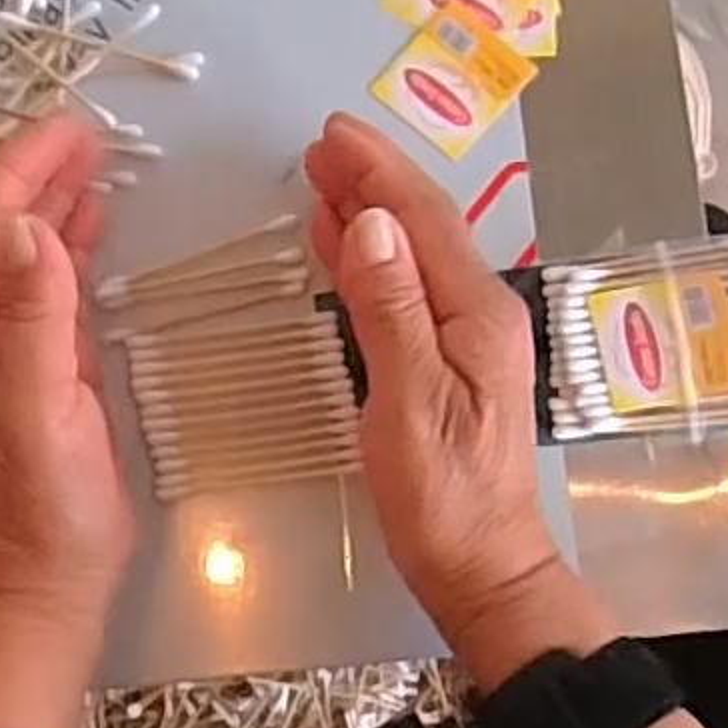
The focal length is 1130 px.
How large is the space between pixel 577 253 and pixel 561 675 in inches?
5.84

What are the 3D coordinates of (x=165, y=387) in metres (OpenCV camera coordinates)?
(-0.067, 0.008, 0.378)

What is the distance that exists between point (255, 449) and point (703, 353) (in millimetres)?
149

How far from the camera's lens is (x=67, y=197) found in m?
0.373

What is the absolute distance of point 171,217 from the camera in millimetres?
384

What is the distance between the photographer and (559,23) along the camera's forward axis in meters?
0.393

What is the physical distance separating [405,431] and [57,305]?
0.330 feet

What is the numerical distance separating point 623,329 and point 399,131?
10.1cm

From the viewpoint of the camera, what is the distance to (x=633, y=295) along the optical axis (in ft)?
1.233

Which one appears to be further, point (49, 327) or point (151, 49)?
point (151, 49)

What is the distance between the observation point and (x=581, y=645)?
30.1 centimetres

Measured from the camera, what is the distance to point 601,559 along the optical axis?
0.375 meters

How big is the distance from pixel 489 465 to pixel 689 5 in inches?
26.70

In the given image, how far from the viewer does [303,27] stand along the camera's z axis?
39.2 cm

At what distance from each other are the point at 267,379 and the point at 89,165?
9.3 centimetres

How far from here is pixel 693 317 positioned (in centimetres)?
37.3

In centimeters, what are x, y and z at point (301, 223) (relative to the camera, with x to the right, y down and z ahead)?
(-2.2, -4.8, 38.1)

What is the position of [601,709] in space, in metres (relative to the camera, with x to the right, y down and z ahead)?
(0.059, 0.086, 0.291)

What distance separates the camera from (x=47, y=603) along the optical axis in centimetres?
30.4

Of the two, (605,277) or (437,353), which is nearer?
(437,353)

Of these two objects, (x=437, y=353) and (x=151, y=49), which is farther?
(x=151, y=49)
